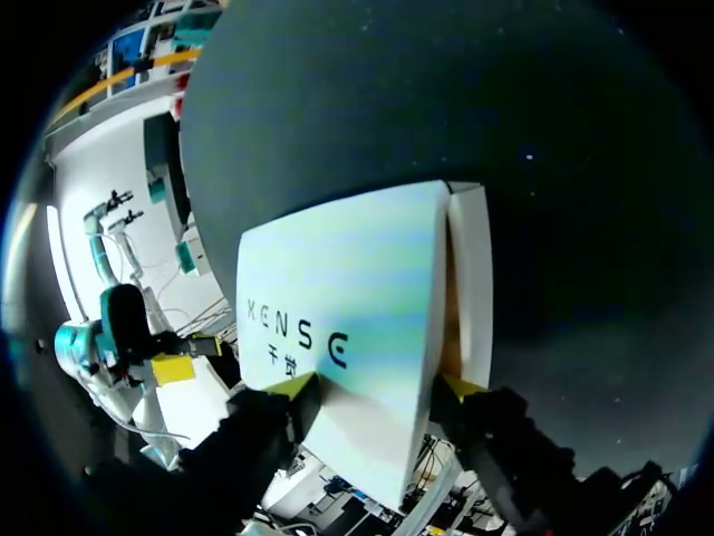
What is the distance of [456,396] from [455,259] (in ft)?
0.172

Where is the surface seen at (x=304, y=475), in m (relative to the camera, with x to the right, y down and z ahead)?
(-1.367, 3.734, 3.352)

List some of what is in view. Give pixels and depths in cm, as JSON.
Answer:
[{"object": "box", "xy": [347, 325], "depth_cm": 10.2}]

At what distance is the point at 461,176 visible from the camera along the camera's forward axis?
96 mm

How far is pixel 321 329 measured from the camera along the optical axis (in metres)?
0.114

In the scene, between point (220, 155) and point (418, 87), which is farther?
point (220, 155)

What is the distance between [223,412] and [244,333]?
149.07 inches

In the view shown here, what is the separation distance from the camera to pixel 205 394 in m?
2.491

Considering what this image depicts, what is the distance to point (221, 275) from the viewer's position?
0.513 meters

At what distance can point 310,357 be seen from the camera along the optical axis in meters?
0.122

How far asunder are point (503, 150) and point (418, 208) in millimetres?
51

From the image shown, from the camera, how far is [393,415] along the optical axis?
0.285 ft

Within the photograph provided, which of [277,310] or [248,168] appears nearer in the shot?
[277,310]

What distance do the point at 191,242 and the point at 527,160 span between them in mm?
2878

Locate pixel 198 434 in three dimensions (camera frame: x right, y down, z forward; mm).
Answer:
(-2705, 2297, 2280)

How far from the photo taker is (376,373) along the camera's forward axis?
9.2 centimetres

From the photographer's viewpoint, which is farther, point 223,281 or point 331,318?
point 223,281

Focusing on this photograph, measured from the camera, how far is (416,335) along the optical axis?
0.081m
